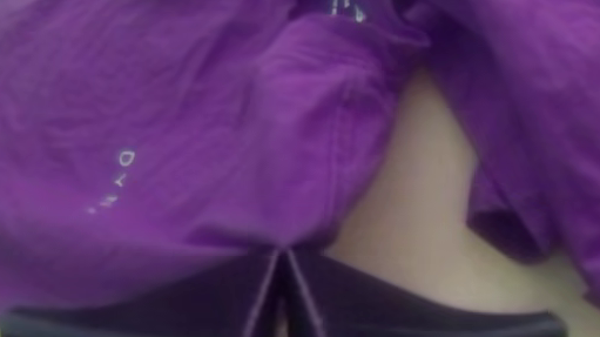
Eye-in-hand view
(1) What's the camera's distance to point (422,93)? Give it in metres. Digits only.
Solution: 0.200
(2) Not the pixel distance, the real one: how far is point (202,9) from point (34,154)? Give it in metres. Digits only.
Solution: 0.177
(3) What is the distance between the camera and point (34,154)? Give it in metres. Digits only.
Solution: 0.272
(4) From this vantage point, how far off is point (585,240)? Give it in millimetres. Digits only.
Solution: 122
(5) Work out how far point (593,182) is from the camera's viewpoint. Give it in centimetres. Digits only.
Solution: 12.1
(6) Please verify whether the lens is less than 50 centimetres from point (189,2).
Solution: Yes.
